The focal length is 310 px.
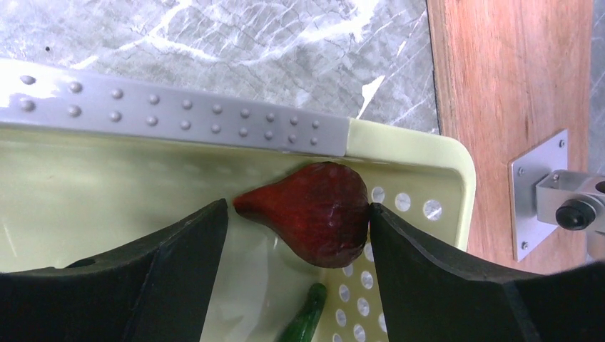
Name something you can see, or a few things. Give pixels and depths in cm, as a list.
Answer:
- cucumber (302, 324): 17.4 cm
- basket (428, 152): 10.3 cm

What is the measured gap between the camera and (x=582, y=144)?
1.079 feet

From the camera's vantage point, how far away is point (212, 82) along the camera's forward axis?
0.144 m

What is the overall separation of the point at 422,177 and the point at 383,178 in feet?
0.078

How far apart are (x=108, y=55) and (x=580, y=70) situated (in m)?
0.396

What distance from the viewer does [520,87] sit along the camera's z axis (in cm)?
25.4

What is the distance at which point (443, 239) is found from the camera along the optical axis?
0.127 m

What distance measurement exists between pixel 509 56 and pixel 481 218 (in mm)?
130

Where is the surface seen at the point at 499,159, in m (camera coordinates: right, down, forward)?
(0.157, -0.008, 0.252)

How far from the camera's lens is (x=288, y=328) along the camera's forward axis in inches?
6.90

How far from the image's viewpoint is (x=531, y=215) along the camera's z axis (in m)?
0.285

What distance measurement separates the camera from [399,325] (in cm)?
9.9

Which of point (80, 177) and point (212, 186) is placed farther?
point (212, 186)

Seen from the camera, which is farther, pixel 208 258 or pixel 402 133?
pixel 208 258

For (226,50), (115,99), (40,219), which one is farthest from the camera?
(226,50)

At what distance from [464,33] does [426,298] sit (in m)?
0.197

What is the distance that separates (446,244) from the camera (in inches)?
3.68

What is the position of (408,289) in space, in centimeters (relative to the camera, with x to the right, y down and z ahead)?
(3.0, 3.6, 9.1)
